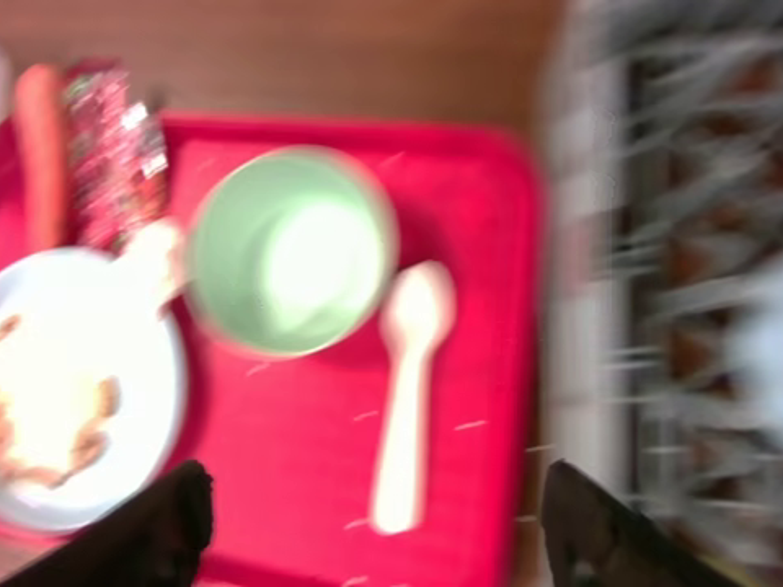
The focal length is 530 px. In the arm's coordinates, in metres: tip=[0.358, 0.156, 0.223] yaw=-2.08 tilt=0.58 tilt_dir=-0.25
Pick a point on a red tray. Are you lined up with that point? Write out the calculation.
Red tray: pixel (279, 432)
Spot straight below the gripper: (440, 398)
Error right in the image ~ -0.102 m
Error up in the image ~ -0.024 m
Image right, in the arm's axes = (cos(yaw), sin(yaw)) = (cos(-2.08), sin(-2.08)) = (-0.487, -0.873)
Image up, in the arm's axes = (-sin(yaw), cos(yaw)) = (0.873, -0.487)
Move = error right * image right + error up * image up = -0.102 * (-0.487, -0.873) + (-0.024) * (0.873, -0.487) = (0.029, 0.101) m
New position = tip + move = (0.358, 0.156) + (0.029, 0.101) = (0.387, 0.257) m
Distance to move = sqrt(0.029**2 + 0.101**2) = 0.105 m
Lined up (within 0.02 m)? 0.105 >= 0.02, so no
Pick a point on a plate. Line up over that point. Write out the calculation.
Plate: pixel (62, 286)
Spot straight below the gripper: (440, 398)
Error right in the image ~ -0.258 m
Error up in the image ~ 0.072 m
Image right, in the arm's axes = (cos(yaw), sin(yaw)) = (cos(-2.08), sin(-2.08)) = (-0.487, -0.873)
Image up, in the arm's axes = (-sin(yaw), cos(yaw)) = (0.873, -0.487)
Move = error right * image right + error up * image up = -0.258 * (-0.487, -0.873) + 0.072 * (0.873, -0.487) = (0.189, 0.190) m
New position = tip + move = (0.358, 0.156) + (0.189, 0.190) = (0.547, 0.346) m
Distance to move = sqrt(0.189**2 + 0.190**2) = 0.268 m
Lined up before moving (within 0.02 m)? 0.268 >= 0.02, so no
